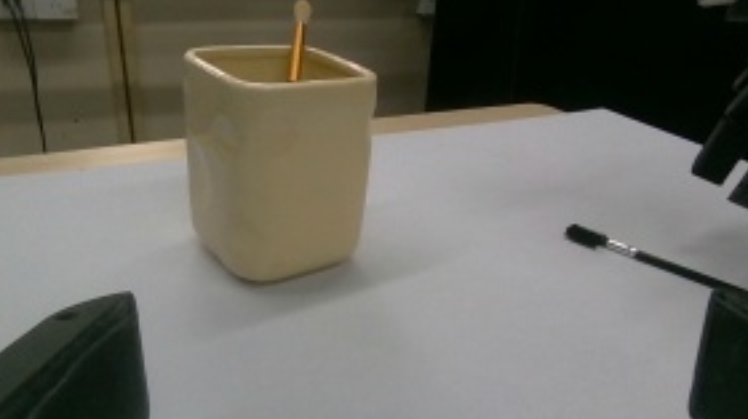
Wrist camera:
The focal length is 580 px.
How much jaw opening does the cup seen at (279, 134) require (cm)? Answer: Probably around 9.7 centimeters.
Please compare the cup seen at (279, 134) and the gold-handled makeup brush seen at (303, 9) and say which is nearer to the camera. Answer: It's the cup.
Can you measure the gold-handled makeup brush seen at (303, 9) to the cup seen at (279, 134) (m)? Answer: Roughly 0.106 meters.
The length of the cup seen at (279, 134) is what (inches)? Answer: It comes to about 5.3 inches.
